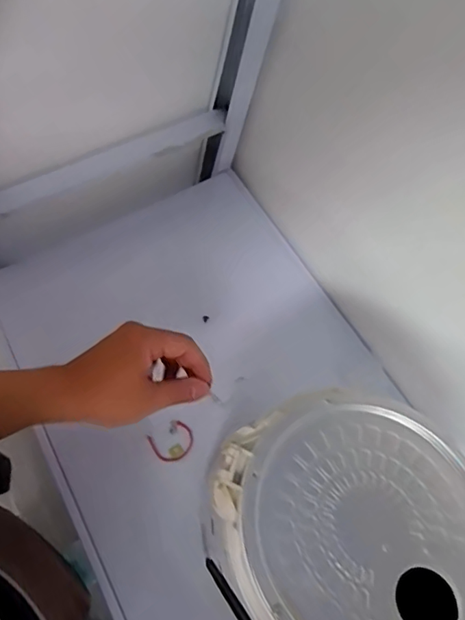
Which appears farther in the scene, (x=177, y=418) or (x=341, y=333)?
(x=341, y=333)

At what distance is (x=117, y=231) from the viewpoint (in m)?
0.69

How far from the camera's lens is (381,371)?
650 millimetres

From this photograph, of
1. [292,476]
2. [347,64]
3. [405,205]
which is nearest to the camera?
[292,476]

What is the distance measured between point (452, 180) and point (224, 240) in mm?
284

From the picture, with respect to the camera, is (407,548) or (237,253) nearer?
(407,548)

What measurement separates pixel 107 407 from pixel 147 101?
1.166ft

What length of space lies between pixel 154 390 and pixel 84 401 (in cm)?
6.0

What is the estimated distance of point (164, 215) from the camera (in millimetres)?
699

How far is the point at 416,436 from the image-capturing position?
43.9cm

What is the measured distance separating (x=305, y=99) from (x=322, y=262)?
224 millimetres

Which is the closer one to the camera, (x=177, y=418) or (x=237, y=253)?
(x=177, y=418)

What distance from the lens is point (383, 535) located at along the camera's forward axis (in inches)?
16.28

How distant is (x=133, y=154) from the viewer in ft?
2.07

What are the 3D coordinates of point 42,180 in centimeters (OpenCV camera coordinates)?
(-23.7, -16.2, 57.6)

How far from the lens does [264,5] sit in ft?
1.66

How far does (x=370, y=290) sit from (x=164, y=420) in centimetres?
30.8

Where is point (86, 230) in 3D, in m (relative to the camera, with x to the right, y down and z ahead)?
(-0.207, -0.114, 0.672)

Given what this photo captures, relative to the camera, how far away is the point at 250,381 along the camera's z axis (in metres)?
0.63

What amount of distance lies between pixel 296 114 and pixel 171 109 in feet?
0.51

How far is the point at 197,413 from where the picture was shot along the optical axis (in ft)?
2.00

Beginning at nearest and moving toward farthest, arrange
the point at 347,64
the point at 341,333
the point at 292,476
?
the point at 292,476, the point at 347,64, the point at 341,333

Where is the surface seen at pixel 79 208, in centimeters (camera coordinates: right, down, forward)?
(-20.7, -13.8, 63.7)
